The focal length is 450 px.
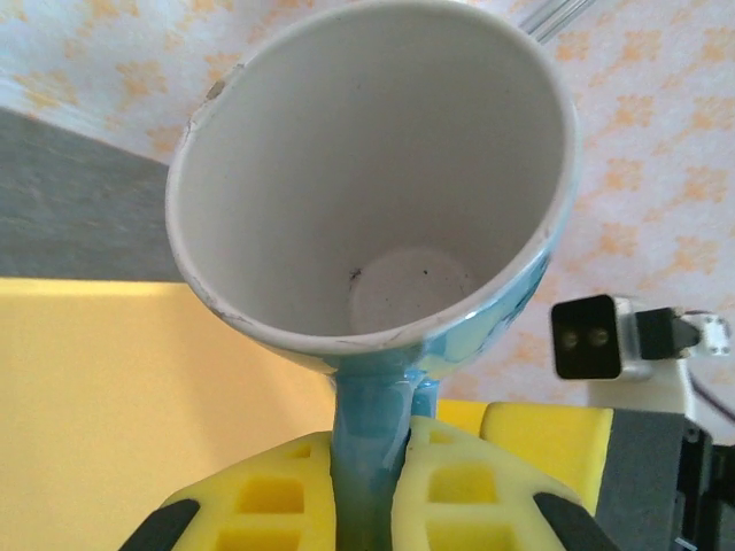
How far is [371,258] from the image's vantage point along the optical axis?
5.58 inches

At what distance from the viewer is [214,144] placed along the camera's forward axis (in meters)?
0.095

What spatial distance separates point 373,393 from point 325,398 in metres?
0.531

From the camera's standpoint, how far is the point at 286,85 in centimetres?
10.3

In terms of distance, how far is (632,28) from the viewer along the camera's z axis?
2.119 ft

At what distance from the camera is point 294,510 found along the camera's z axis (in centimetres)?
7.1

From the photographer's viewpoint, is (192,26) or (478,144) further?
(192,26)

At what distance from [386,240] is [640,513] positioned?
0.114m

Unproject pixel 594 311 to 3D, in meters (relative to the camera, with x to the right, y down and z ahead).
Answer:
(0.113, 0.017, 0.219)

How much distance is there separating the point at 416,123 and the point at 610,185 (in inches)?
25.01

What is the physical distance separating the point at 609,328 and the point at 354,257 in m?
0.143

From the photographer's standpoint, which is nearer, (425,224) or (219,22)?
(425,224)

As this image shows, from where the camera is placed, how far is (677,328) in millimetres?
200

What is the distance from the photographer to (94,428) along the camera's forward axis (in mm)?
342

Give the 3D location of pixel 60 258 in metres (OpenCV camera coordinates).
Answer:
(-0.274, -0.016, 0.407)

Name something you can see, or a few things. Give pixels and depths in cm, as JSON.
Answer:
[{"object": "mug", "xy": [379, 172], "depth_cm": 12.4}]

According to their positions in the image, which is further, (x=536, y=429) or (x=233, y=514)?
(x=536, y=429)

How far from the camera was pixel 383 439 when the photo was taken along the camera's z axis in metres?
0.074
